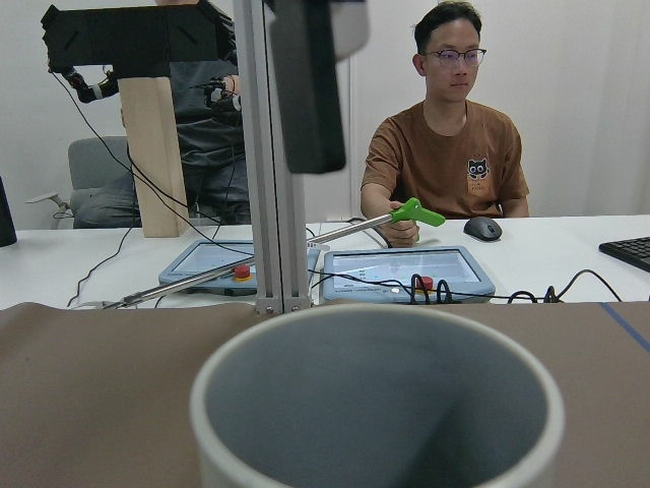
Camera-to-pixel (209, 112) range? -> 1.54 m or so.
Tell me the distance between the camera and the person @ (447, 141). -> I'd estimate 1.44 m.
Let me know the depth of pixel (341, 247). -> Its depth is about 1.07 m.
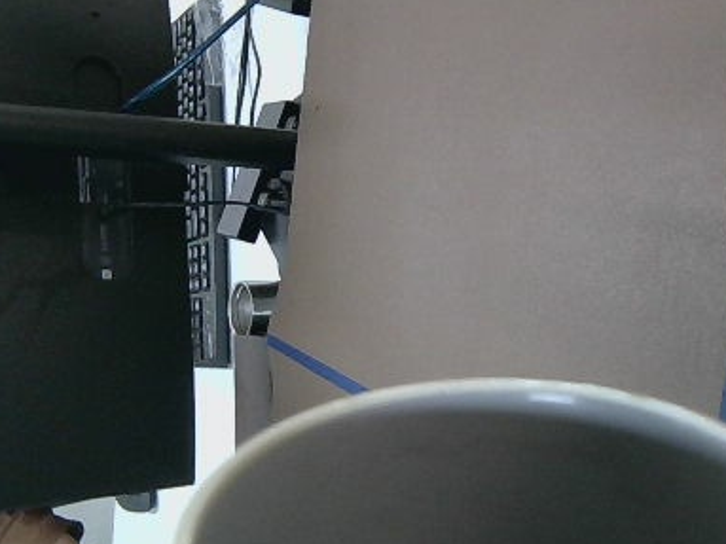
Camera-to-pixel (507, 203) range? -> 0.46 m or so.
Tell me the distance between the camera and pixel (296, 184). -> I'd estimate 0.67 m.
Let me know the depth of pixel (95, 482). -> Its depth is about 0.70 m.
